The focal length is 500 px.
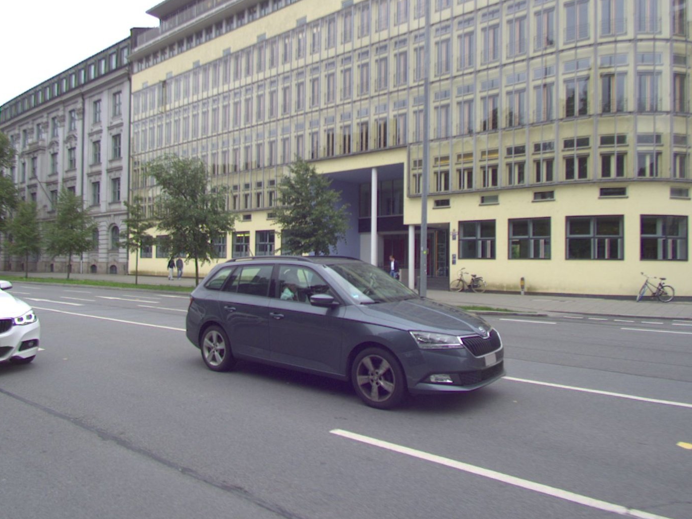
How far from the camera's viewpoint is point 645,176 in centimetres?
2246

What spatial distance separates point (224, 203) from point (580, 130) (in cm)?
1703

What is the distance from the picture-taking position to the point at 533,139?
24314mm

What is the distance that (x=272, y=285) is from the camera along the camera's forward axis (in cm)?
724

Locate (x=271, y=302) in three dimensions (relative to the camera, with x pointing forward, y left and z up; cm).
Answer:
(585, 88, -50)

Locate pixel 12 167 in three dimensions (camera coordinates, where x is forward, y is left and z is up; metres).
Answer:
(53.64, 37.81, 10.13)

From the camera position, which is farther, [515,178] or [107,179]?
[107,179]

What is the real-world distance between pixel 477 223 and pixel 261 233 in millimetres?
15981

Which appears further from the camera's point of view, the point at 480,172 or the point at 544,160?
the point at 480,172

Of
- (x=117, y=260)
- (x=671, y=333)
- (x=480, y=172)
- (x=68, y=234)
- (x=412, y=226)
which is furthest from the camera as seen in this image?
(x=117, y=260)

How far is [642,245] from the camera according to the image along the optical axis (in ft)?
74.7

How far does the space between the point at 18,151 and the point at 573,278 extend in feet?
215

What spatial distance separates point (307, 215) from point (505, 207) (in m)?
10.3

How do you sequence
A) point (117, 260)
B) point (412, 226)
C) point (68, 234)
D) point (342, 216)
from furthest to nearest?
point (117, 260) → point (68, 234) → point (412, 226) → point (342, 216)

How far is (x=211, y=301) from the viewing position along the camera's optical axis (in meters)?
6.40

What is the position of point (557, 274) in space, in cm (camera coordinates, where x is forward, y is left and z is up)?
(2374, -942, -64)

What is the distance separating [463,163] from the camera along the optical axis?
2626 cm

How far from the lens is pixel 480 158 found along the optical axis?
84.8ft

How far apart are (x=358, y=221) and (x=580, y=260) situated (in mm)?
15974

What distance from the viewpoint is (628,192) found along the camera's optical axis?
22.8m

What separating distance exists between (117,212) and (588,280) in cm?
3998

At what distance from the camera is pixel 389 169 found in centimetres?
3044

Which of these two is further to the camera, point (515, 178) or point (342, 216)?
point (515, 178)
